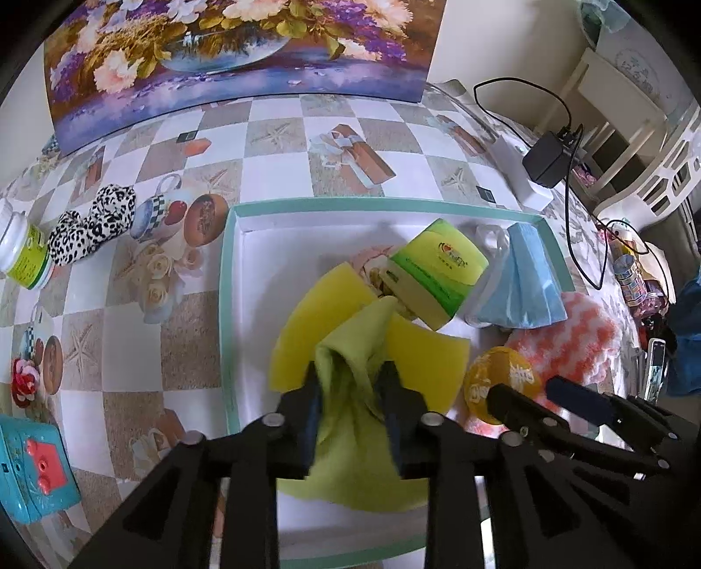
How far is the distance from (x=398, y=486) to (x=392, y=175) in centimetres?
25.1

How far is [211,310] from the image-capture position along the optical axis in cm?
16.7

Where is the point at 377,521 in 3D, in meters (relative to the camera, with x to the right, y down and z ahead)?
(0.018, 0.145, 0.133)

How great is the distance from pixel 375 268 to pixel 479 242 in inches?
4.88

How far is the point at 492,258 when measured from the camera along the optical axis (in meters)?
0.218

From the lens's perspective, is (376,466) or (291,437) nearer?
(291,437)

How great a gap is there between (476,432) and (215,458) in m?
0.158

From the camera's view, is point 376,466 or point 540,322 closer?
point 376,466

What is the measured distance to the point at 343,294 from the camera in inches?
5.24

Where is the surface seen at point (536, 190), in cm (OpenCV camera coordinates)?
(22.9, -13.6, 25.0)

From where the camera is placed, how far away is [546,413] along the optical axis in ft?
0.292

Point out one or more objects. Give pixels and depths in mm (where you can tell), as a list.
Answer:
- bunched lime-green cloth (350,341): 108 mm
- flower painting (219,65)
- yellow sponge (306,307): 132 mm
- leopard-print scrunchie (96,223)
- black charger (547,157): 217 mm
- teal toy (30,468)

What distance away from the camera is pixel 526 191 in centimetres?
26.0

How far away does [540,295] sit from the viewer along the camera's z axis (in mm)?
143

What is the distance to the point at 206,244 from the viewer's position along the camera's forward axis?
18.2 cm

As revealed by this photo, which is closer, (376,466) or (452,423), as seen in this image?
(452,423)

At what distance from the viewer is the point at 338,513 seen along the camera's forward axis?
13.2 cm

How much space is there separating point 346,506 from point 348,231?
0.636ft
